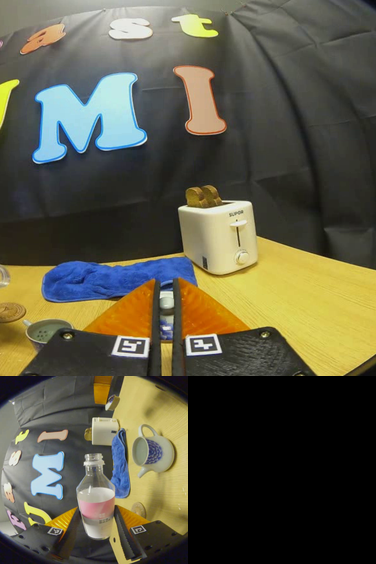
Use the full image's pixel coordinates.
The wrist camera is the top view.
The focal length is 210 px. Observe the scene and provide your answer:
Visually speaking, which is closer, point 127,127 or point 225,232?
point 225,232

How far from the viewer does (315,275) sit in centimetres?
32.9

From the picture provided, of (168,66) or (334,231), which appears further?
(168,66)

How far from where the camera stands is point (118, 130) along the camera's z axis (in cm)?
62.7

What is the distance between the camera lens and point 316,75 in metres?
0.520

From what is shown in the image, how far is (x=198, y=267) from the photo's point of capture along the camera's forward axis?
19.65 inches

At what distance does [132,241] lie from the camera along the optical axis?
62.3cm

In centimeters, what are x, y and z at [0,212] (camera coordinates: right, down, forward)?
(-62.2, 9.5, 48.1)

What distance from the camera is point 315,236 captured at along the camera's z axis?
594 millimetres

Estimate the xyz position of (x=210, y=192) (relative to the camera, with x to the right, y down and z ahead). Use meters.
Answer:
(0.057, 0.013, 0.530)

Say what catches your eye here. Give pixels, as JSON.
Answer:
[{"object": "small lid knob", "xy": [166, 303]}]

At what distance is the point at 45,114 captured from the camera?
56.1cm

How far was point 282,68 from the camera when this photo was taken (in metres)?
0.622

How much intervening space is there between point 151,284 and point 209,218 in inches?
12.13

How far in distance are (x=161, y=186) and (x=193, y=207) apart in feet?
0.606

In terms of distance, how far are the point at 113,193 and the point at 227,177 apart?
0.396 meters

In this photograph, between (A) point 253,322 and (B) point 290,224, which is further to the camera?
(B) point 290,224
